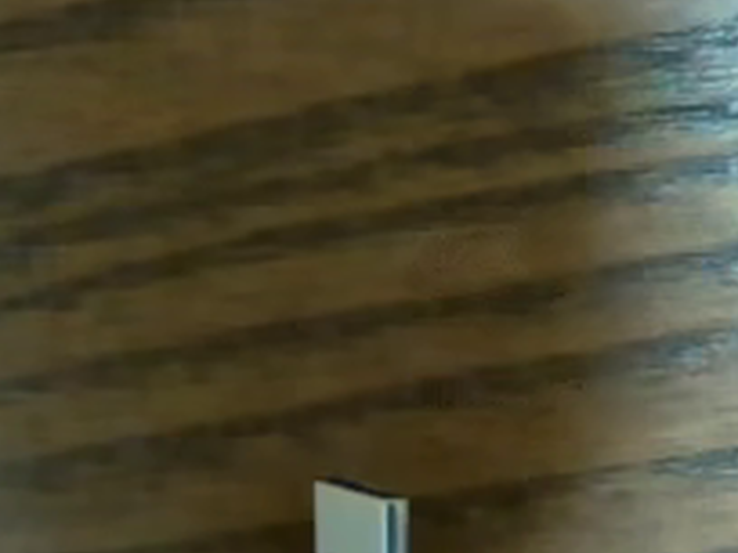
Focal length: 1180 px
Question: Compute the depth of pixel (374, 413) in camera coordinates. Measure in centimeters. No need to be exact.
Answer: Around 9cm.

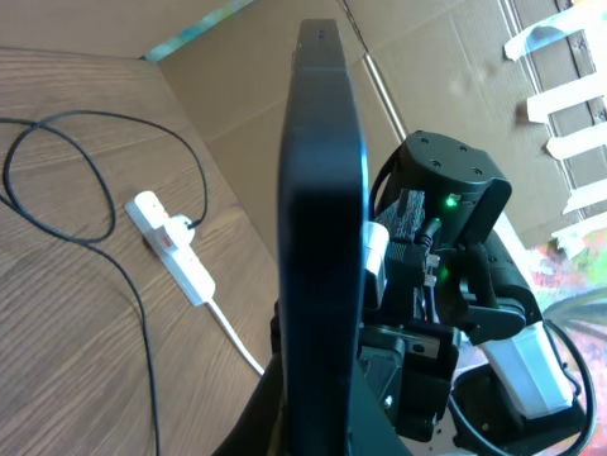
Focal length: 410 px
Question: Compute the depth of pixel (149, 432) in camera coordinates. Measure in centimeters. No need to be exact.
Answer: Around 51cm.

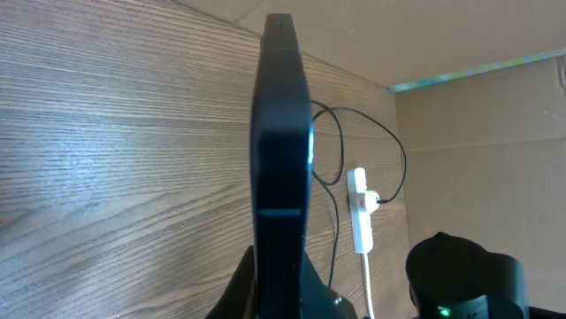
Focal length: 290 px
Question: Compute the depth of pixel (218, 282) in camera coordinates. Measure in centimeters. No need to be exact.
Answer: Around 40cm.

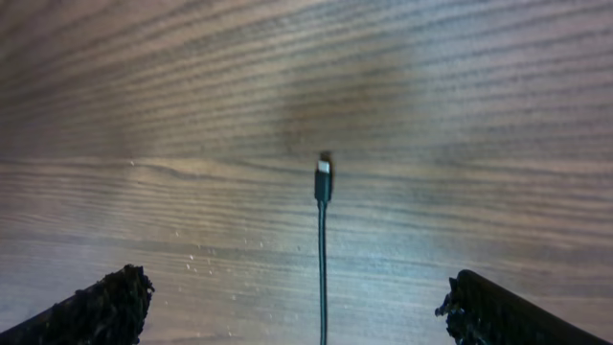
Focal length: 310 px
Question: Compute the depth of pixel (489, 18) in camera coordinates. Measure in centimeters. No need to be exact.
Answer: Around 16cm.

